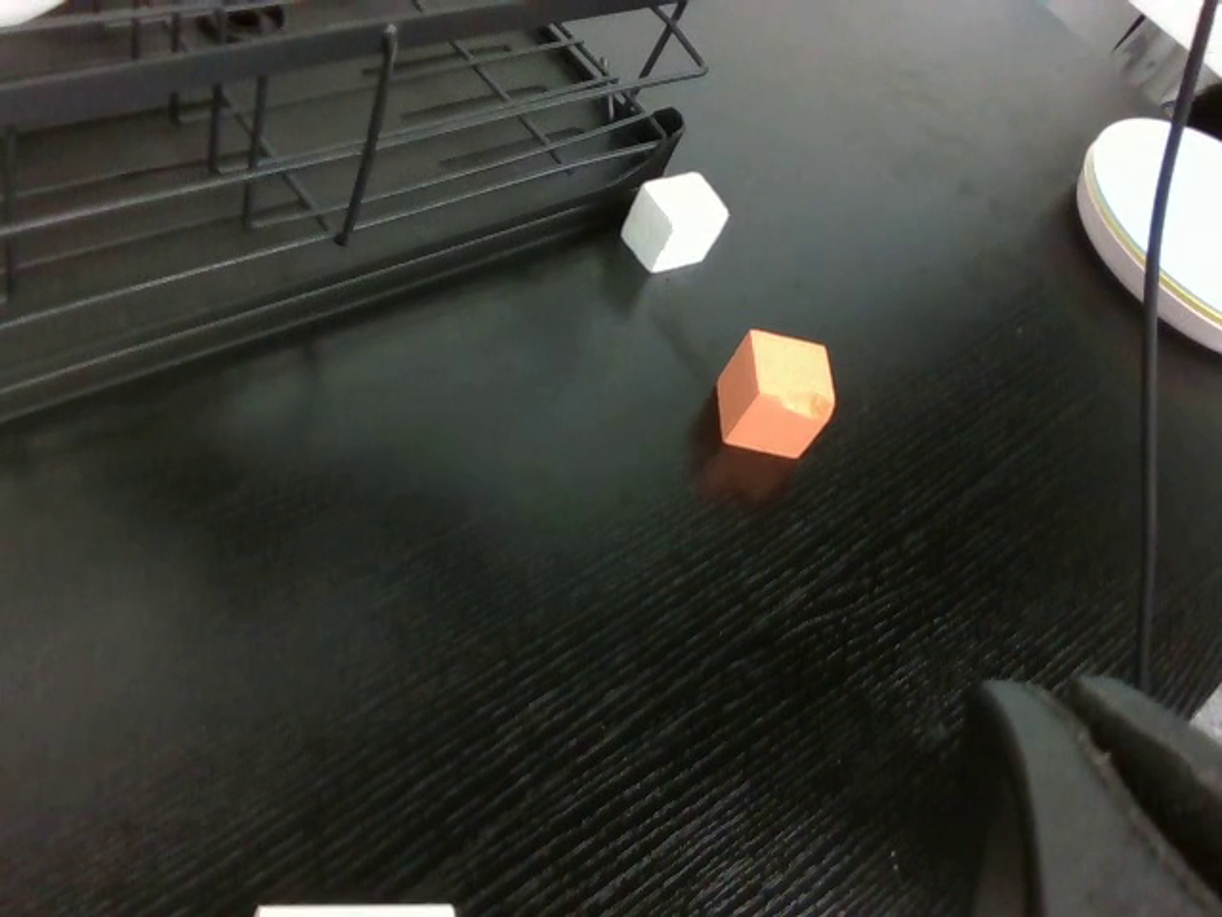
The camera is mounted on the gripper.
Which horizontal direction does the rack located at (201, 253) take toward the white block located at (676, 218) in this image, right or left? Right.
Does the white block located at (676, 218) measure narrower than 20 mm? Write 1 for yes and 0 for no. 0
